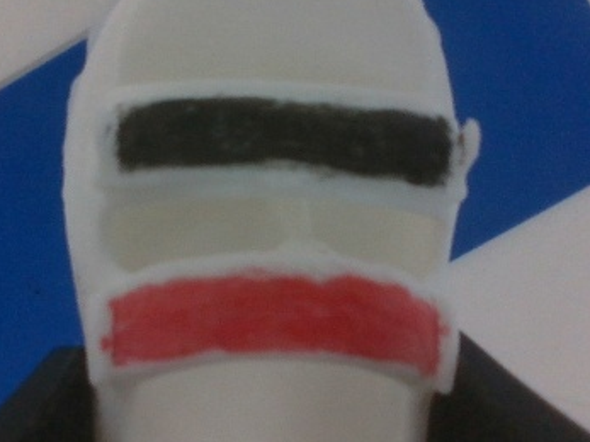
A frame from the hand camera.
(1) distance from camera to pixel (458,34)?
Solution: Pixel (458,34) has a depth from the camera of 20.4 cm.
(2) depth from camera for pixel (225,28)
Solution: Pixel (225,28) has a depth from the camera of 9.5 cm.
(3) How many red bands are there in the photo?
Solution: There is one red band.
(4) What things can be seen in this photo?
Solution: A pale rounded object with a black band and a red band, a blue and white background, and blurry dark shapes near the bottom corners.
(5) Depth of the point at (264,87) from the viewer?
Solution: Along the camera's viewing axis, the point at (264,87) is 9.2 cm out.
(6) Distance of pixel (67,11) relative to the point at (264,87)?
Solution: A straight line from the point at (264,87) to pixel (67,11) would be 11.8 cm long.
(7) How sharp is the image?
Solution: Soft and slightly blurry.
